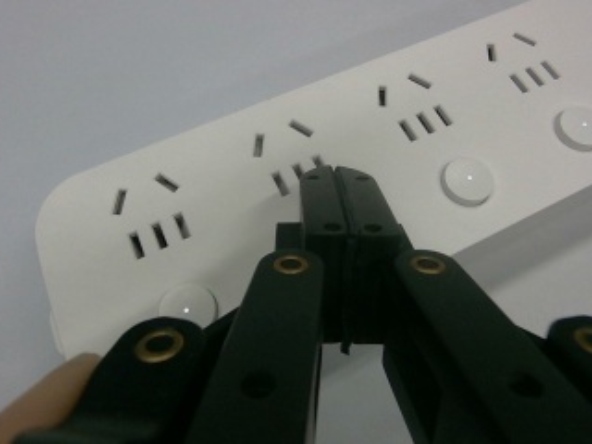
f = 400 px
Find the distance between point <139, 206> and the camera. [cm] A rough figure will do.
11 centimetres
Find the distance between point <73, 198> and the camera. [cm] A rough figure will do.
11 centimetres
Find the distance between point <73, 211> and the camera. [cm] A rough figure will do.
11 centimetres
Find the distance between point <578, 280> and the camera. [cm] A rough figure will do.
13 centimetres
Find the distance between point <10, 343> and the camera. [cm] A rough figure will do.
13 centimetres
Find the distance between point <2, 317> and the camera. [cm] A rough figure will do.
13 centimetres
